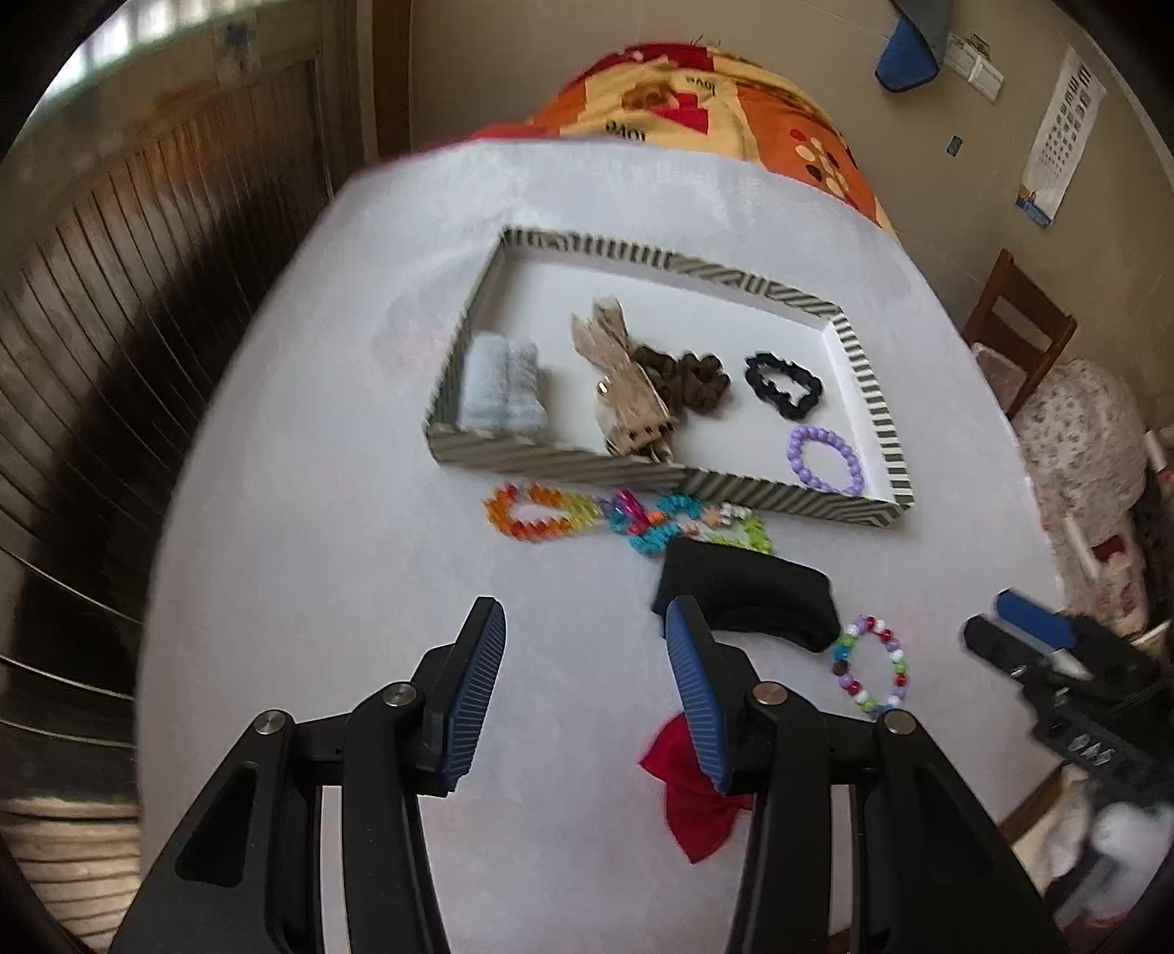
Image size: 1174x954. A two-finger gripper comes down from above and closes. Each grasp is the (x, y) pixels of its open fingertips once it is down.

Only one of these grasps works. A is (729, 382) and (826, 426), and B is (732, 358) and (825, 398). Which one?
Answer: B

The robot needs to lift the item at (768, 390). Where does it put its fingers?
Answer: [[736, 352], [823, 418]]

